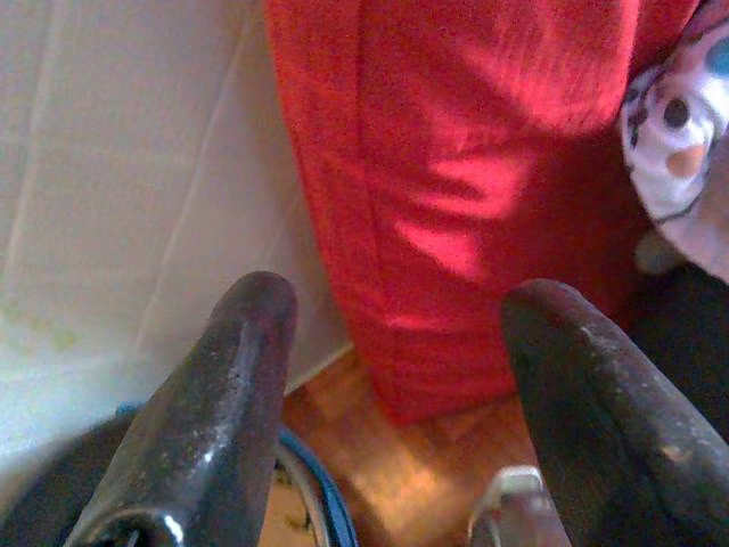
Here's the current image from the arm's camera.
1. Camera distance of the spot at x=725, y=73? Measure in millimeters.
296 mm
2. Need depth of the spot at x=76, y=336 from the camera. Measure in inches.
14.8 in
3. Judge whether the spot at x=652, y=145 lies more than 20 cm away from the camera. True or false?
True
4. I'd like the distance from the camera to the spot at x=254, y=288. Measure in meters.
0.088 m
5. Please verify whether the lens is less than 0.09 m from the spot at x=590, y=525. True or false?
True
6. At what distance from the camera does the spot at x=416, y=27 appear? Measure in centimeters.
19.1 cm
